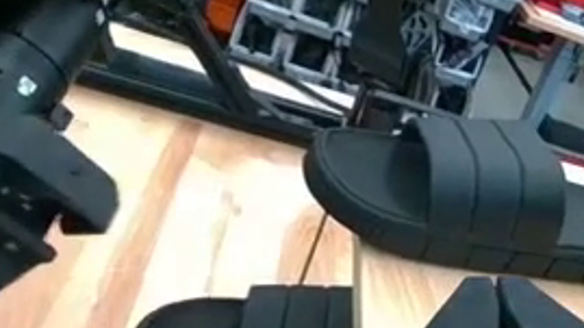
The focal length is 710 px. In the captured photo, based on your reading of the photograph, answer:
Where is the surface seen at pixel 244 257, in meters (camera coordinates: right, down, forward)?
(-0.035, 0.074, 0.566)

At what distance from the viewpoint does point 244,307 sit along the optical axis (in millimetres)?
463

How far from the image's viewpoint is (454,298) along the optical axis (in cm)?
9.2

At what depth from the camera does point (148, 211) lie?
584 mm

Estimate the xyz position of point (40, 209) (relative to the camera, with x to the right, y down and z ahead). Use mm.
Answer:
(-94, 18, 289)

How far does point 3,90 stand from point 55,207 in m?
0.065

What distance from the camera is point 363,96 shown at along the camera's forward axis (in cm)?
75.6

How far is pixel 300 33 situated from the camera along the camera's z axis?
2.314 m

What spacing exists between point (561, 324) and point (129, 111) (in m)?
0.665

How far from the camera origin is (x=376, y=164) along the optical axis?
37.2cm

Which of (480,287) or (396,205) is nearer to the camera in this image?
(480,287)

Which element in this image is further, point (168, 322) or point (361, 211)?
point (168, 322)

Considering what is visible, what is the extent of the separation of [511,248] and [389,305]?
0.075 metres

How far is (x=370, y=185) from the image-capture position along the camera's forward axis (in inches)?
13.85

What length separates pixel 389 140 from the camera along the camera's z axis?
0.396 metres

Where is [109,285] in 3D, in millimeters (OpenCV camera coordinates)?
(-120, 83, 503)

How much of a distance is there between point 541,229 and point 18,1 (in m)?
0.266

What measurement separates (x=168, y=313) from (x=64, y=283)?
3.41 inches

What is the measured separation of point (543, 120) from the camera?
8.711ft

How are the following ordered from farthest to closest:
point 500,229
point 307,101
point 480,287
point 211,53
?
point 307,101
point 211,53
point 500,229
point 480,287

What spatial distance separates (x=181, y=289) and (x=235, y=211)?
0.115 metres

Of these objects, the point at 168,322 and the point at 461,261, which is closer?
the point at 461,261

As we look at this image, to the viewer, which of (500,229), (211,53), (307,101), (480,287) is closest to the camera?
(480,287)
